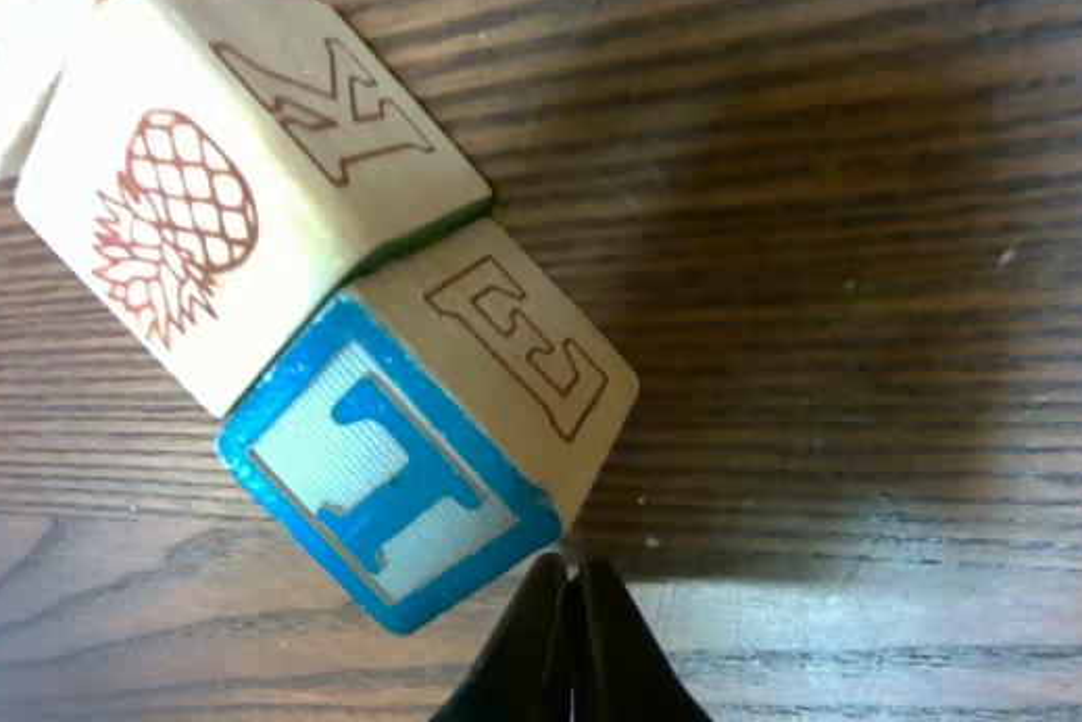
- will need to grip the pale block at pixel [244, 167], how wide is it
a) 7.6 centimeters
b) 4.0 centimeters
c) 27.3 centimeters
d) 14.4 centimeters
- b
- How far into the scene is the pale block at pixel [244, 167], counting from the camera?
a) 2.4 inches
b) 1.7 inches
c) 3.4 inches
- a
